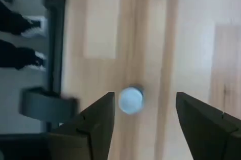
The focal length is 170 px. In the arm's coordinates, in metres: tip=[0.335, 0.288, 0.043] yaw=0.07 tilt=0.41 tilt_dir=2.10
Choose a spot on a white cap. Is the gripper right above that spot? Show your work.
White cap: pixel (130, 100)
Going straight down, the gripper lands at: (150, 90)
Error right in the picture ~ -0.011 m
Error up in the picture ~ -0.003 m
Picture right, in the arm's axes = (cos(yaw), sin(yaw)) = (cos(0.07), sin(0.07)) = (0.998, 0.070)
Picture up, in the arm's axes = (-sin(yaw), cos(yaw)) = (-0.070, 0.998)
Move = error right * picture right + error up * picture up = -0.011 * (0.998, 0.070) + (-0.003) * (-0.070, 0.998) = (-0.011, -0.004) m
Target = tip + move = (0.335, 0.288) + (-0.011, -0.004) = (0.324, 0.284) m
Distance to move = sqrt((-0.011)**2 + (-0.004)**2) = 0.012 m
Lined up (within 0.02 m)? 0.012 < 0.02, so yes
